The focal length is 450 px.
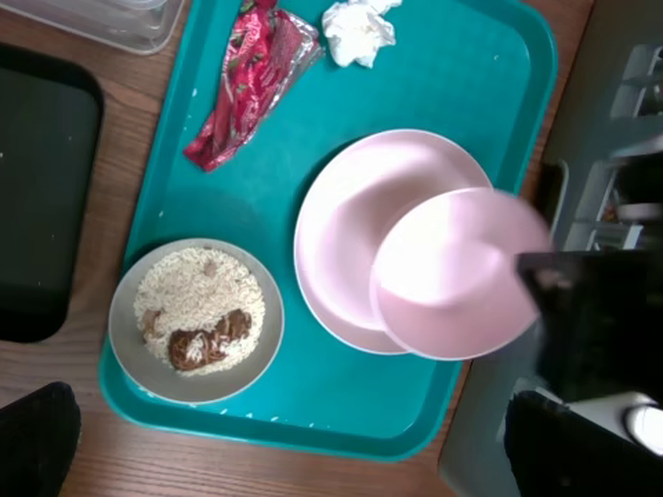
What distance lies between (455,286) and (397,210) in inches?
3.08

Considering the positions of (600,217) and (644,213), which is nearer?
(644,213)

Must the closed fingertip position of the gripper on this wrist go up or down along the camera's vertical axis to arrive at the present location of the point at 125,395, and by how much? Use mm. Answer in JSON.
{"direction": "down", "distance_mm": 80}

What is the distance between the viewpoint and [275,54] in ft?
1.05

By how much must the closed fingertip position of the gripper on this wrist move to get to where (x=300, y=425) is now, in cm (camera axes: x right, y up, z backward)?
(-1.9, -12.2, -29.8)

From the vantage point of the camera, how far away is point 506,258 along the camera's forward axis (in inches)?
14.17

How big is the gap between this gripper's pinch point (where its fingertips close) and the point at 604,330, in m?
0.20

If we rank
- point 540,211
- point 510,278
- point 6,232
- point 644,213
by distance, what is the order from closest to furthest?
1. point 644,213
2. point 6,232
3. point 510,278
4. point 540,211

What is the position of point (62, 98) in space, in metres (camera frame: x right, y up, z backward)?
(-0.188, 0.105, -0.298)

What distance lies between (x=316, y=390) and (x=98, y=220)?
22.8cm

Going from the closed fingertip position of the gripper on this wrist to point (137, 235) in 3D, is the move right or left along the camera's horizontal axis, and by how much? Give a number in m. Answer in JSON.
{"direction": "left", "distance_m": 0.133}

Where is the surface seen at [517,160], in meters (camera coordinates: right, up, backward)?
(0.164, 0.078, -0.412)

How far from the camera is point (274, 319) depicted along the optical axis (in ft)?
1.10

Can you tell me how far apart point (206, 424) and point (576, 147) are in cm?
38.9

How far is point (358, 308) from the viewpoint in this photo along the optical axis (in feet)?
1.27

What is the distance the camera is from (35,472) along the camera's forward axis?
0.08m

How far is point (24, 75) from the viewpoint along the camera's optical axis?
0.946 feet

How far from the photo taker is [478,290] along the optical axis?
366 mm

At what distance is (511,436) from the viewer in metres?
0.10

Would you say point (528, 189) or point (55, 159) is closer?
point (55, 159)

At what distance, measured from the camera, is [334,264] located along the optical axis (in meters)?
0.38

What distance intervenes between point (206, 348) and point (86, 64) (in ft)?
0.73

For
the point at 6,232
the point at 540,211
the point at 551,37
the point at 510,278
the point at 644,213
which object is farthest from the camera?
the point at 540,211

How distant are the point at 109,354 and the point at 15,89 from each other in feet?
0.65

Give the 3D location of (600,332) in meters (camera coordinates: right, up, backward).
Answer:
(0.131, -0.041, -0.230)

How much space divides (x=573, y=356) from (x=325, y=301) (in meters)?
0.19

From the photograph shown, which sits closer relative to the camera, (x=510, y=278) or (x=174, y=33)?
(x=174, y=33)
